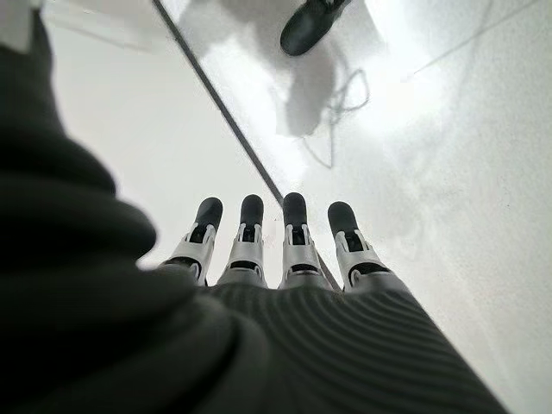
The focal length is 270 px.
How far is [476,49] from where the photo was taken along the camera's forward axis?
0.47 meters

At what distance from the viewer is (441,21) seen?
470 mm

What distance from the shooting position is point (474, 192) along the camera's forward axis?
52.0 centimetres

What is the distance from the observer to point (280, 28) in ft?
1.79

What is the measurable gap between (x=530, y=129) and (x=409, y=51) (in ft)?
0.80

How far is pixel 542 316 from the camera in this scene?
51.8cm

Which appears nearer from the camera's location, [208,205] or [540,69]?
[208,205]

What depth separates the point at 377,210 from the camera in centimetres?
57.1

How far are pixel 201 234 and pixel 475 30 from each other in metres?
0.59

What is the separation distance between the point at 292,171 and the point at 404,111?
0.24m

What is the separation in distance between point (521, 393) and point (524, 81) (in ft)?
1.94

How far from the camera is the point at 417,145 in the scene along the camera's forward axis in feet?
1.73

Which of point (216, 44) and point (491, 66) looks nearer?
point (491, 66)

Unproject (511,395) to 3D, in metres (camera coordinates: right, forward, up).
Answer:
(0.503, 0.549, -0.404)

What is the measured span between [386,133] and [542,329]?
1.540 feet

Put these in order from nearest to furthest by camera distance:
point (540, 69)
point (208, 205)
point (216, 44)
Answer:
point (208, 205)
point (540, 69)
point (216, 44)

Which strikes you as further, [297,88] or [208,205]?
[297,88]

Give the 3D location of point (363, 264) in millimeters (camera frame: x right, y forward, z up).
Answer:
(36, 92, -24)

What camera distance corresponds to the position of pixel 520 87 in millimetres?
464

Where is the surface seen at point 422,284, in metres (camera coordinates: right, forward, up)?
(0.336, 0.565, -0.189)

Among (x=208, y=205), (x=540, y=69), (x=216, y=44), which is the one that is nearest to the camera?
(x=208, y=205)

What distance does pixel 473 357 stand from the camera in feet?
1.83

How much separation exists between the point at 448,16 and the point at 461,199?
0.32 m
